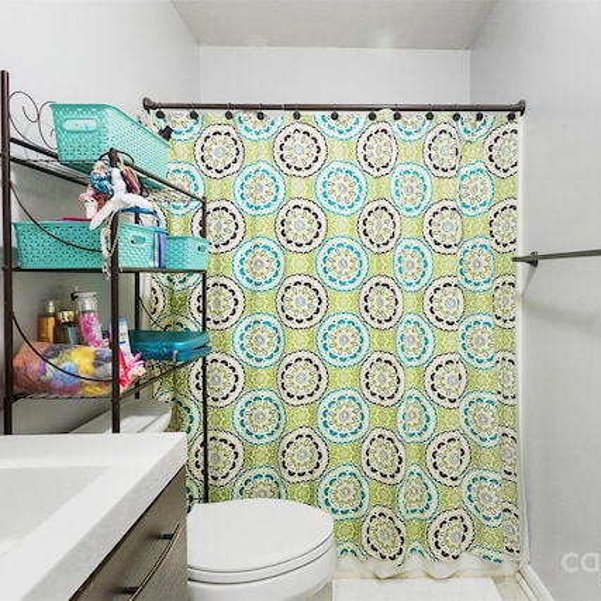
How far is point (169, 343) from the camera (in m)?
1.543
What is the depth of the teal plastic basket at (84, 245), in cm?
116.2
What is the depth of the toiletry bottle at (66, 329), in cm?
124.8
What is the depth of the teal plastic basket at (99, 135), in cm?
115.9
